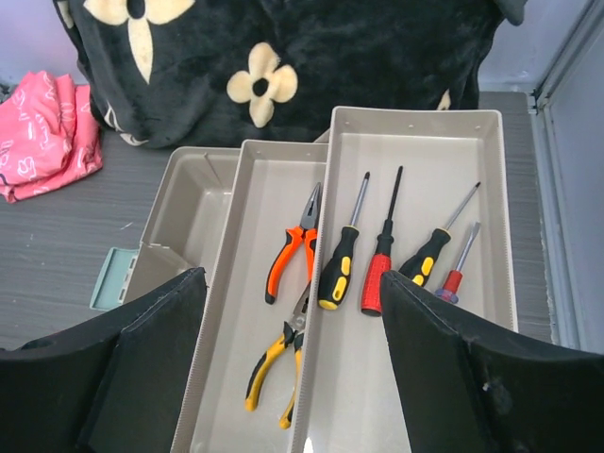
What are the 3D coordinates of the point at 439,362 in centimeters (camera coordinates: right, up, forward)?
(3.4, -3.1, 8.7)

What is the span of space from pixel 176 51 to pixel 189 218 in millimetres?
249

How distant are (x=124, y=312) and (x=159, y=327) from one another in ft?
0.033

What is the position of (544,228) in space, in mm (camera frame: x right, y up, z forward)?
(369, 3, 548)

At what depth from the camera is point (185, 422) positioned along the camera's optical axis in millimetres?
375

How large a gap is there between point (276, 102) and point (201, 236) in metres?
0.253

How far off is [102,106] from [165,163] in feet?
0.474

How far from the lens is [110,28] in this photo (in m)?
0.506

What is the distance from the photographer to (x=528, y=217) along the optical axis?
0.555 m

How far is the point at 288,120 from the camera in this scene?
0.519 m

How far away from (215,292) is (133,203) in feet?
1.136

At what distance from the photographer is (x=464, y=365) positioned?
0.244 ft

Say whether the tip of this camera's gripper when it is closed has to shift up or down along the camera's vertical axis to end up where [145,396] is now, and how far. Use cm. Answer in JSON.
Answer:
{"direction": "down", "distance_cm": 2.4}

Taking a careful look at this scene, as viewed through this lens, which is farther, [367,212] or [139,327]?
[367,212]

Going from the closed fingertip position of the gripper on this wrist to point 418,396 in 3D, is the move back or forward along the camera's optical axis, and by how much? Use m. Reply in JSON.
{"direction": "back", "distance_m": 0.047}

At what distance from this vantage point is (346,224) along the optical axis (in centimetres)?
38.0

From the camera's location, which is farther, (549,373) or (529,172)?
(529,172)

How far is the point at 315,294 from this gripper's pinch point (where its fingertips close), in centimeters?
18.1

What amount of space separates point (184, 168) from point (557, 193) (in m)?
0.599

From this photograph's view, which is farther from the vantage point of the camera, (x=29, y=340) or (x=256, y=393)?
(x=29, y=340)

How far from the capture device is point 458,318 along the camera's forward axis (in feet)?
0.299

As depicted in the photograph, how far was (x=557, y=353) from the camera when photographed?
0.209ft

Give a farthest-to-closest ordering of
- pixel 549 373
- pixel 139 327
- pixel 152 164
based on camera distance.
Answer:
pixel 152 164 > pixel 139 327 > pixel 549 373

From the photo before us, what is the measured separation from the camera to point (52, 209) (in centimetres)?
69.2

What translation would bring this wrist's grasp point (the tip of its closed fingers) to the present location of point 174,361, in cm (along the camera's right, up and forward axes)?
(-3.5, -2.2, -3.7)

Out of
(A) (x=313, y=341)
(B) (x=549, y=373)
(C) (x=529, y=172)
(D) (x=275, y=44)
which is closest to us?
(B) (x=549, y=373)

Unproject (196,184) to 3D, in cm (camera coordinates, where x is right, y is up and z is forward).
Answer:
(-16.7, 7.7, 61.9)
